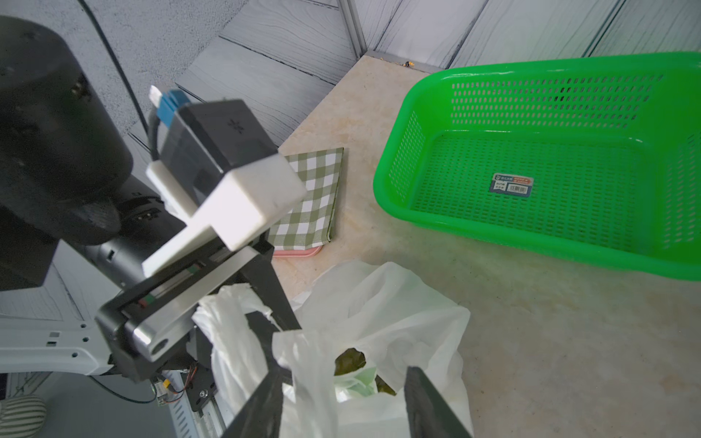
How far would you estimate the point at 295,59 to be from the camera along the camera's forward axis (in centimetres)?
60.6

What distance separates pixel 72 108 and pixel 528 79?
471 mm

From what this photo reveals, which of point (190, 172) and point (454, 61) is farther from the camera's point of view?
point (454, 61)

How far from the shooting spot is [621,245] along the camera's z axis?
1.000 feet

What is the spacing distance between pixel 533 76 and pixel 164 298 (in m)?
0.47

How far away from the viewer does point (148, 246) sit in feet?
0.47

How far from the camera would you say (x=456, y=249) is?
380 mm

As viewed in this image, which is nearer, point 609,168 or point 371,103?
point 609,168

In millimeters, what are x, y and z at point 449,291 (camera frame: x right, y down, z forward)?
(153, 80, 360)

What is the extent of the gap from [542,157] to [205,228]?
47.0cm

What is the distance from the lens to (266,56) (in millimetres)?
565

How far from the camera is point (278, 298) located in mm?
146

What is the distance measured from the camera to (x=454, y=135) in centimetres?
45.7

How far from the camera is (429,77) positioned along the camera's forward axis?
16.02 inches

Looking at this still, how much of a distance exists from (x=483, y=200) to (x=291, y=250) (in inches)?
13.69

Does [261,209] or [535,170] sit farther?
[535,170]

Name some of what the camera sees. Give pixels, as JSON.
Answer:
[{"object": "pineapple", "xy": [349, 360]}, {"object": "green mesh basket", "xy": [550, 171]}]

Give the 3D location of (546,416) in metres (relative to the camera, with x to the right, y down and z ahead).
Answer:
(0.222, 0.188, 0.270)
